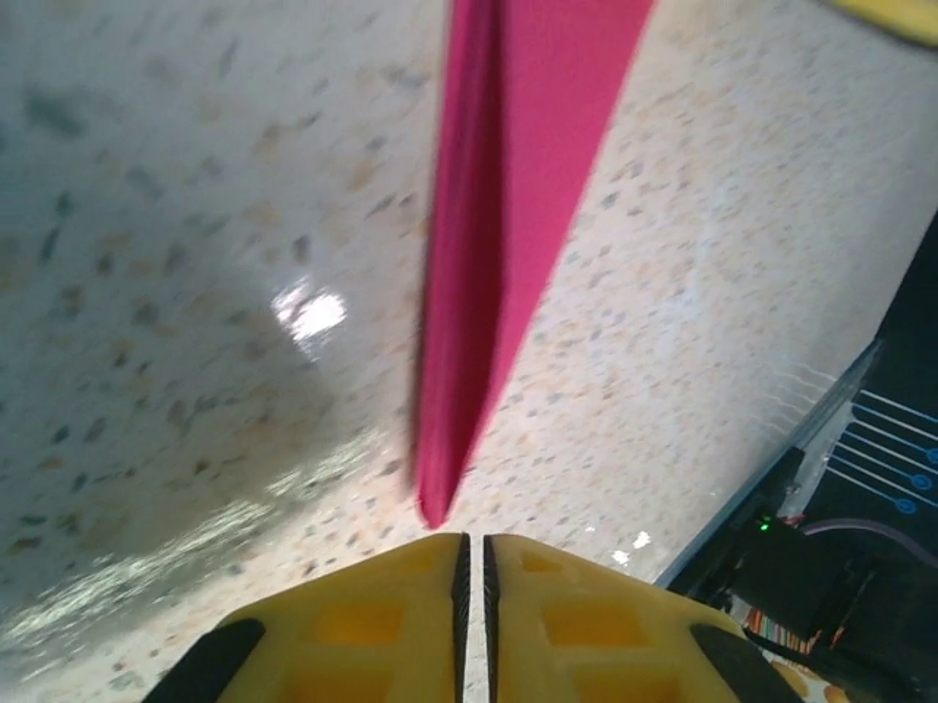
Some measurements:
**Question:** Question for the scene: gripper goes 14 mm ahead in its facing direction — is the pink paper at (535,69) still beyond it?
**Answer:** Yes.

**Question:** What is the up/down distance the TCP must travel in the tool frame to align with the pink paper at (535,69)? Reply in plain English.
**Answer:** According to the wrist camera, the pink paper at (535,69) sits relative to the claw's center line at 72 mm up.

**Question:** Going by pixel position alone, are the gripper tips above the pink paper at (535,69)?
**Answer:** No.

